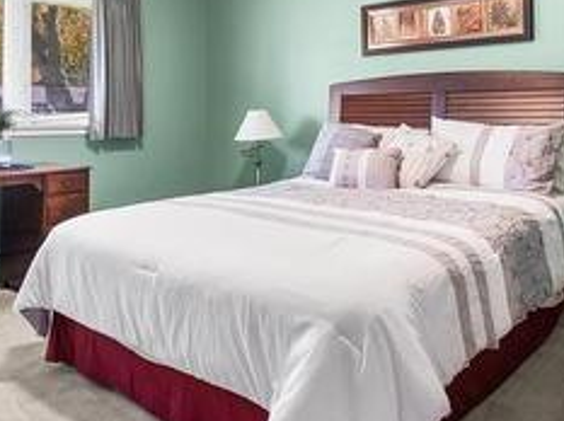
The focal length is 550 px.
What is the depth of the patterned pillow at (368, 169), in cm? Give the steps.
Opposite edges: (330, 166), (398, 169)
Physical size ~ 37.3 cm
Size in pixels = sqrt((398 - 330)**2 + (169 - 166)**2) = 68 px
Depth = focal length * physical size / size in pixels = 550 * 37.3 / 68 = 301.7 cm
